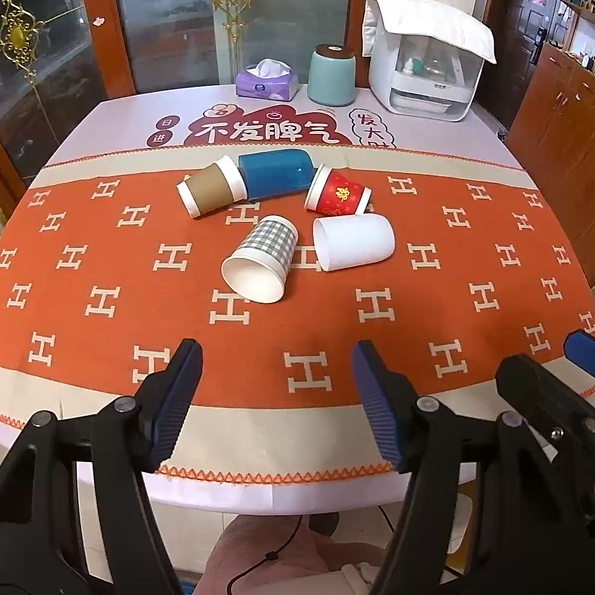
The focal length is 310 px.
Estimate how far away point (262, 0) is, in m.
0.59
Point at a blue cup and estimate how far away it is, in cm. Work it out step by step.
Position in the image: (279, 172)
Opposite edges: (272, 151), (281, 195)
Span in pixels = sqrt((281 - 272)**2 + (195 - 151)**2) = 45 px
Physical span ~ 7.0 cm
Distance from the camera = focal length * physical span / span in pixels = 310 * 7.0 / 45 = 48.2 cm
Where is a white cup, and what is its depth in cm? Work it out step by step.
Position in the image: (353, 239)
Opposite edges: (350, 215), (357, 265)
Span in pixels = sqrt((357 - 350)**2 + (265 - 215)**2) = 50 px
Physical span ~ 6.4 cm
Distance from the camera = focal length * physical span / span in pixels = 310 * 6.4 / 50 = 39.7 cm
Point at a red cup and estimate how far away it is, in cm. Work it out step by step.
Position in the image: (334, 195)
Opposite edges: (311, 185), (366, 205)
Span in pixels = sqrt((366 - 311)**2 + (205 - 185)**2) = 59 px
Physical span ~ 8.2 cm
Distance from the camera = focal length * physical span / span in pixels = 310 * 8.2 / 59 = 43.1 cm
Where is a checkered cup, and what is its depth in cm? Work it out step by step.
Position in the image: (256, 269)
Opposite edges: (247, 299), (269, 215)
Span in pixels = sqrt((269 - 247)**2 + (299 - 215)**2) = 87 px
Physical span ~ 10.7 cm
Distance from the camera = focal length * physical span / span in pixels = 310 * 10.7 / 87 = 38.1 cm
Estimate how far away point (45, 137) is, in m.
0.89
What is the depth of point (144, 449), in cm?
6.7
